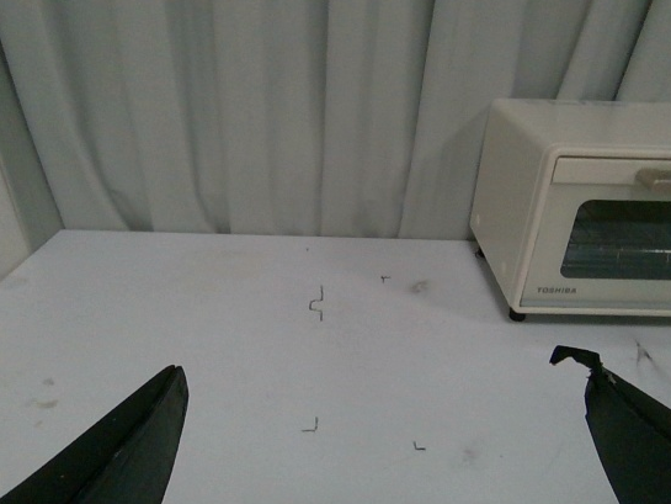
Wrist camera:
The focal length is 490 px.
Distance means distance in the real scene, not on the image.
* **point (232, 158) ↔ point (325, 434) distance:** 14.4 in
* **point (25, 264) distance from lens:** 24.4 in
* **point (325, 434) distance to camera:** 15.7 in
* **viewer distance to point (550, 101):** 22.5 in
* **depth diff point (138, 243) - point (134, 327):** 5.9 in
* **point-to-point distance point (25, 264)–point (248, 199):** 11.6 in
